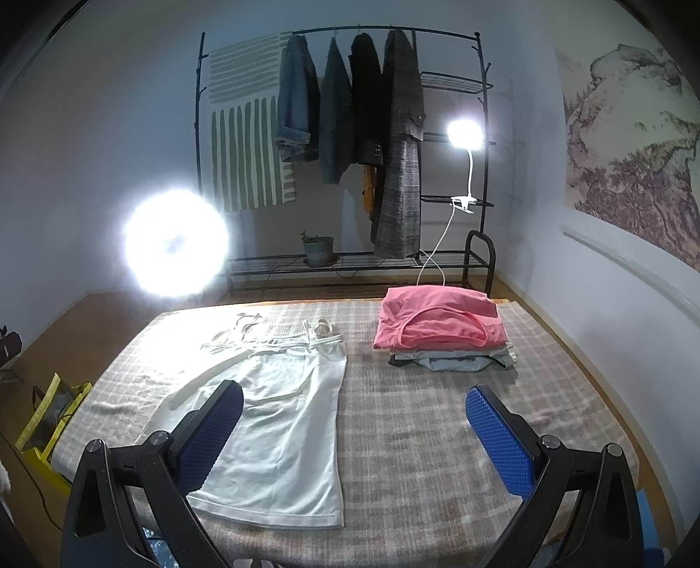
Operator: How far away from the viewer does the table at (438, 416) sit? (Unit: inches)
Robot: Around 15 inches.
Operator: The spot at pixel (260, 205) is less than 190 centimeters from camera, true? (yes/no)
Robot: yes
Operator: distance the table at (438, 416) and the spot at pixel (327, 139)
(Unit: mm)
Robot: That's roughly 923 millimeters.
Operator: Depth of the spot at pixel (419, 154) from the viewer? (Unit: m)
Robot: Depth: 1.08 meters.
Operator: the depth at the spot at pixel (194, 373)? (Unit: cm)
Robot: Looks like 48 centimeters.
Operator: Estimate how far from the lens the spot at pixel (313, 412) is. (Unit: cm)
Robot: Its depth is about 39 centimeters.
